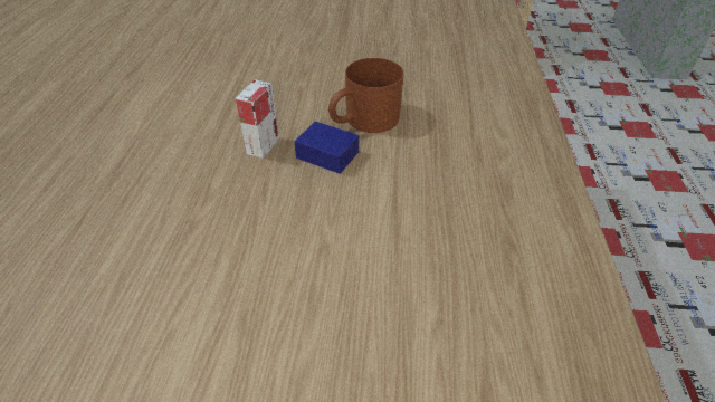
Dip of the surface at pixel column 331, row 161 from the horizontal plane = 90°
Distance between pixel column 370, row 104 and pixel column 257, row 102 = 6 inches
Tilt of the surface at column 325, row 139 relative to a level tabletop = 0°
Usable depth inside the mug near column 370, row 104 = 3 inches
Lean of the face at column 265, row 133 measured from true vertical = 0°
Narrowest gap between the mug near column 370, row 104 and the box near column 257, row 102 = 3 inches
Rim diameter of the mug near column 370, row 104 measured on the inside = 3 inches
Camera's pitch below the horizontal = 44°
